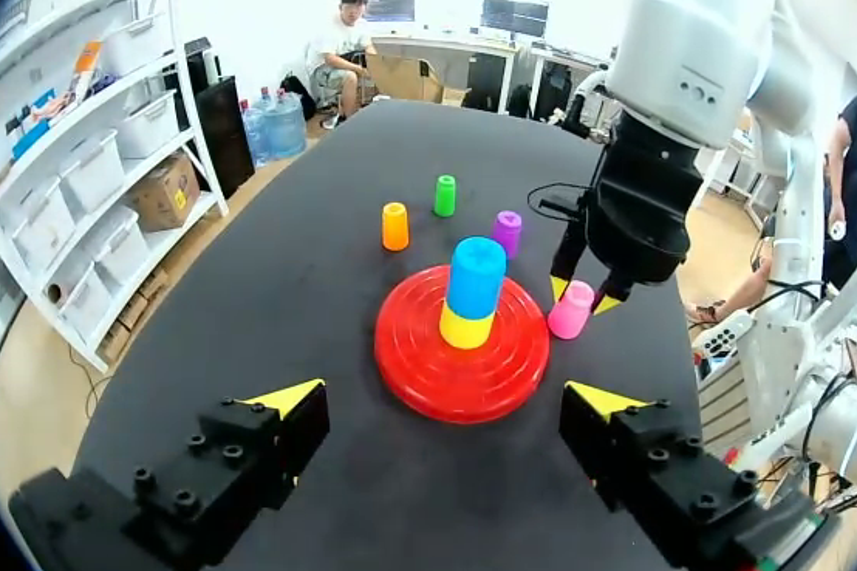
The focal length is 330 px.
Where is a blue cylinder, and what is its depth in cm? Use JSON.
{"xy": [478, 266], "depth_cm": 22.7}
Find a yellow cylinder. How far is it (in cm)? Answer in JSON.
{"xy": [464, 333], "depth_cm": 27.2}
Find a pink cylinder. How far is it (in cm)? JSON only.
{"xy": [571, 313], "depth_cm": 30.4}
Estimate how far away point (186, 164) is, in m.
1.19
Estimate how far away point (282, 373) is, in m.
0.28
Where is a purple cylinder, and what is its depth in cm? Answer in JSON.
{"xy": [506, 232], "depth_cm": 37.6}
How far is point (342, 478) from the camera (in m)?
0.21
